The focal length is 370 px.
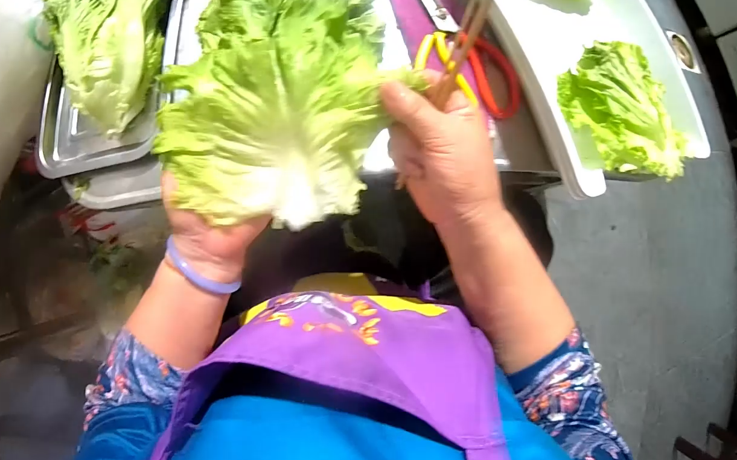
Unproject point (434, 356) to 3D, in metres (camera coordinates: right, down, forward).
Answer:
(0.045, 0.082, 0.234)

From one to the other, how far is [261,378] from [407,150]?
0.187m

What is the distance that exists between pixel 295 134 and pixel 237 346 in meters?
0.151

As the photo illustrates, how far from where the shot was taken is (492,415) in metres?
0.196

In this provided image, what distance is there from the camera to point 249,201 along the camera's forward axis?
0.851 ft

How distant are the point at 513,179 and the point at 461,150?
251 millimetres

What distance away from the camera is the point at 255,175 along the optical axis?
0.861 ft

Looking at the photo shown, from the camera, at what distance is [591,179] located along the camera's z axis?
290 millimetres

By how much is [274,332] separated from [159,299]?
0.439 feet

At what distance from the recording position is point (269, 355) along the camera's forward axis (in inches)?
6.81

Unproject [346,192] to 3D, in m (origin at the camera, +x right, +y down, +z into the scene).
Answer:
(-0.016, -0.027, 0.269)

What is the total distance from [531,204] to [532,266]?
224mm

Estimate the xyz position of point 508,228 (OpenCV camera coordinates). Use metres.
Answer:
(0.104, -0.004, 0.261)

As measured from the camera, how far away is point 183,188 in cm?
24.3

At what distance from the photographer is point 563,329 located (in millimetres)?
278

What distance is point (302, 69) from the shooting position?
240 millimetres

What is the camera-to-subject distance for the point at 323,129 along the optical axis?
9.77 inches

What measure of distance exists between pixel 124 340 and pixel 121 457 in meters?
0.113
